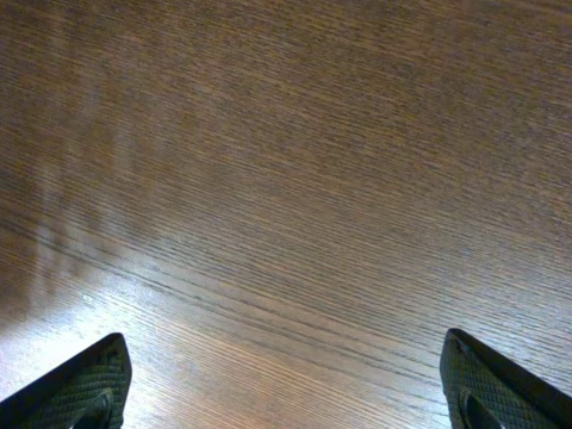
The distance from the camera to the point at column 417, row 106 is 0.144m.
Of the point at column 237, row 163 and the point at column 217, row 381, the more distant from the viewpoint is the point at column 217, row 381.
The scene depth at the point at column 5, row 85 is 0.189m.
